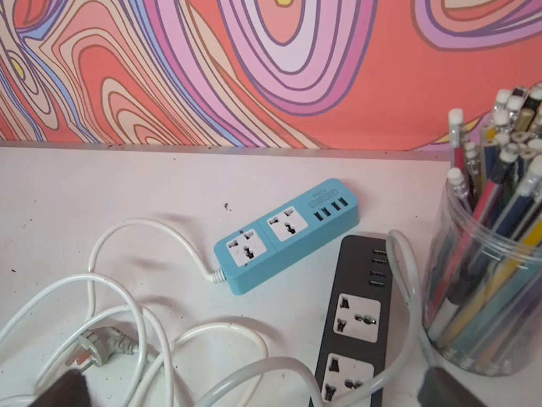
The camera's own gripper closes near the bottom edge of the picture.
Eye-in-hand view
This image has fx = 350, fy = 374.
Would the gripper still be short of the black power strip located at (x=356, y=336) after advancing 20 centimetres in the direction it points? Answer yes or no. no
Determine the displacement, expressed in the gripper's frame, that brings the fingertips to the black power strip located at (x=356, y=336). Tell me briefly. Move 8.2 centimetres right, 13.6 centimetres down and 14.0 centimetres forward.
